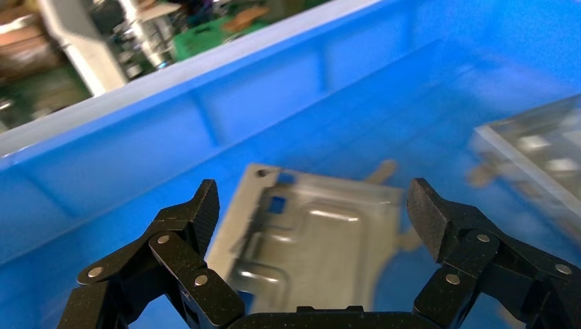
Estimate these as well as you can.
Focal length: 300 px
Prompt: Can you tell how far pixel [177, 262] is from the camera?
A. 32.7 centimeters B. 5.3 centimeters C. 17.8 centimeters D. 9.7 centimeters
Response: D

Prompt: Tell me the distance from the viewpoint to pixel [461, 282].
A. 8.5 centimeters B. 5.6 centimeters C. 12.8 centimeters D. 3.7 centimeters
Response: A

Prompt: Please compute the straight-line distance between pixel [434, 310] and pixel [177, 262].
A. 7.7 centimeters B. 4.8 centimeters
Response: A

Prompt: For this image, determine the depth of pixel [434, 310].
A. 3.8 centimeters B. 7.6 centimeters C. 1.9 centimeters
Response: B

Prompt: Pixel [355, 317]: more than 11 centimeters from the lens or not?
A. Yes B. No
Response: B

